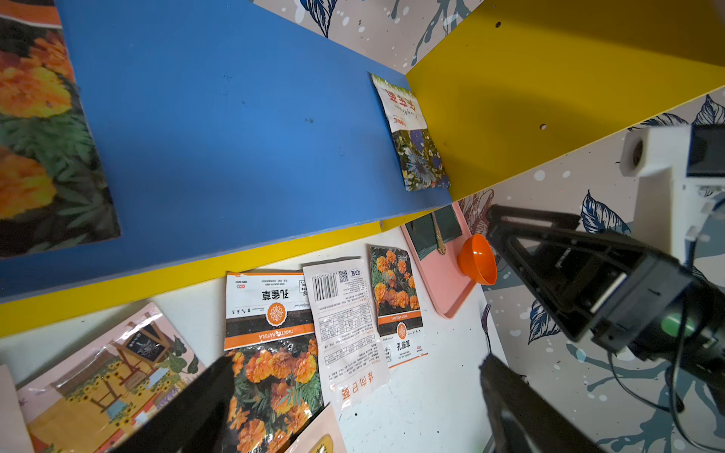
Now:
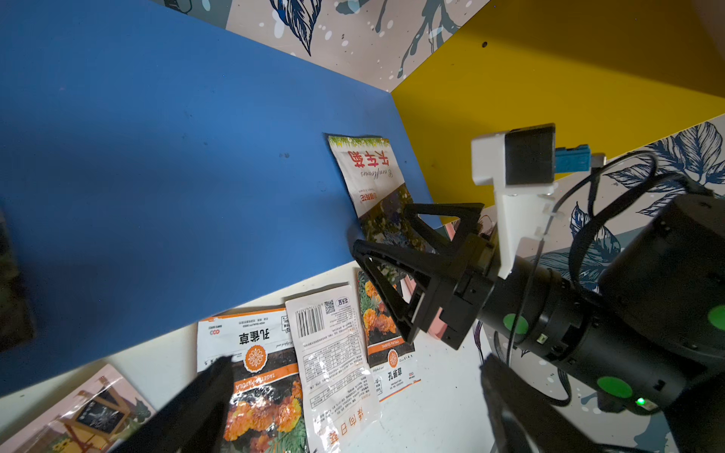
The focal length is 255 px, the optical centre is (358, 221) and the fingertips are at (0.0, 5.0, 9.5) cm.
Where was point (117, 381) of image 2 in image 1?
[158, 317]
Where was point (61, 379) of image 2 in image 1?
[114, 310]
